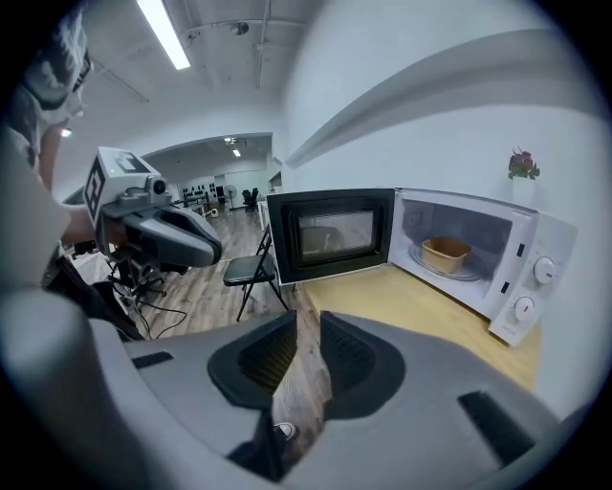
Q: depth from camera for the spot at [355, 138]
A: 3.0 feet
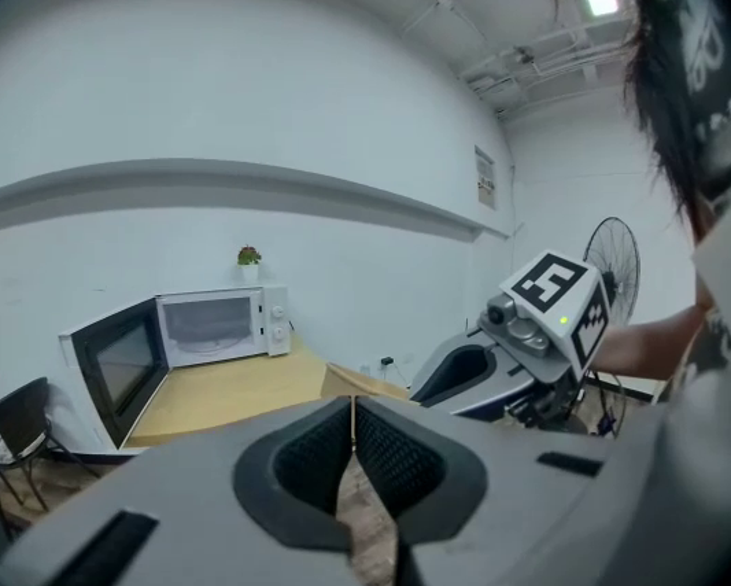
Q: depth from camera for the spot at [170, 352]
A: 1.6 feet
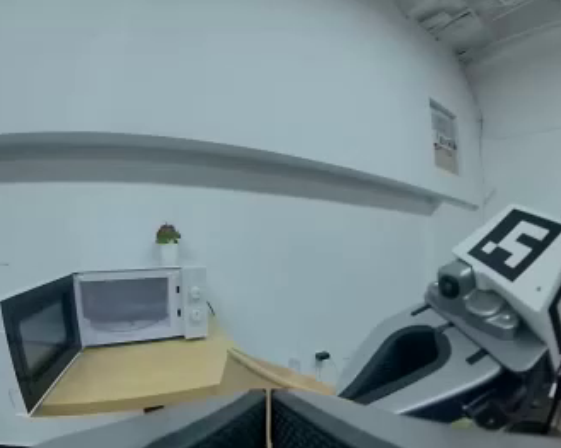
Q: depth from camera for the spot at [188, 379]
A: 1.8 feet
